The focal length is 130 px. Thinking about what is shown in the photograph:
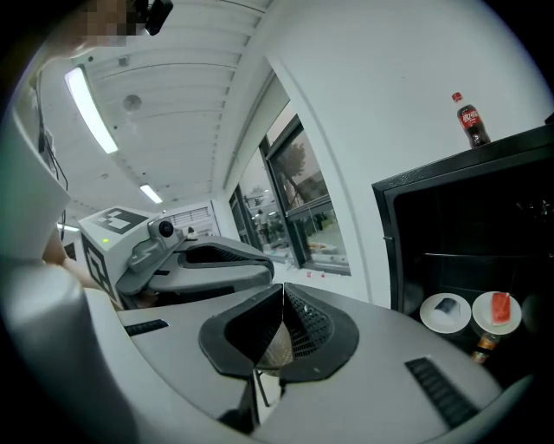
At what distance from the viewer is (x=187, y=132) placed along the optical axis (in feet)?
5.284

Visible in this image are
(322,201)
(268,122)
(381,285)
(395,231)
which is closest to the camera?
(395,231)

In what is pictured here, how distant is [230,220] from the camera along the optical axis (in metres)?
3.595

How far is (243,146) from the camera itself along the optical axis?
6.383ft

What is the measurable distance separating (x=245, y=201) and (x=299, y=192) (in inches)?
62.97

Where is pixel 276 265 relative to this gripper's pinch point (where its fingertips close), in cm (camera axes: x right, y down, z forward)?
(-10.6, 62.6, 180.4)

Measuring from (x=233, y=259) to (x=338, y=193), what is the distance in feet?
2.120

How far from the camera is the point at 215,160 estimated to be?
8.663 feet

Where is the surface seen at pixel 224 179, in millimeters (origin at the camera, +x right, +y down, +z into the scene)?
(-1552, -1089, 3162)

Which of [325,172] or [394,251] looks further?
[325,172]

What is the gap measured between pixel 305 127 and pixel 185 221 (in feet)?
15.259

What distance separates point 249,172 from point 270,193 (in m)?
0.655

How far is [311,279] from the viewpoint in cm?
122.6

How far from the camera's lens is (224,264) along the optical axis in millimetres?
108

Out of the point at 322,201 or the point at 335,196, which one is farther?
the point at 322,201

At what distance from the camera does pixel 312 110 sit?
0.632 metres

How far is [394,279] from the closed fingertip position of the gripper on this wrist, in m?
0.263

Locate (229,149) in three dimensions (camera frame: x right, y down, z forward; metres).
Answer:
(-1.030, -1.351, 2.204)

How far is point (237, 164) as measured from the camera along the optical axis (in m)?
2.335

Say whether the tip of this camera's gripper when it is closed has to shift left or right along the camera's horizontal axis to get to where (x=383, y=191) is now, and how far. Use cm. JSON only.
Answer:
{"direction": "right", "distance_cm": 18.6}

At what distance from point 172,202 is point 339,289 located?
462.8cm

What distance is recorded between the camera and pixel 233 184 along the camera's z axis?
110.71 inches

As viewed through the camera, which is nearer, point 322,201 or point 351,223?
point 351,223

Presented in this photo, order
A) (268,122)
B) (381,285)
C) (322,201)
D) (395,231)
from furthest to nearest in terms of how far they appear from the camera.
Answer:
(268,122) → (322,201) → (381,285) → (395,231)

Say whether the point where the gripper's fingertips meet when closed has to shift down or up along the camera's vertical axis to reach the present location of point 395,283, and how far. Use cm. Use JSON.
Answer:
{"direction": "down", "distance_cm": 7.6}

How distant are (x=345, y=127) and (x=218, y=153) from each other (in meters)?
2.672

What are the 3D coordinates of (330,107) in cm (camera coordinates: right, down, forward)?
(24.4, -60.0, 54.2)
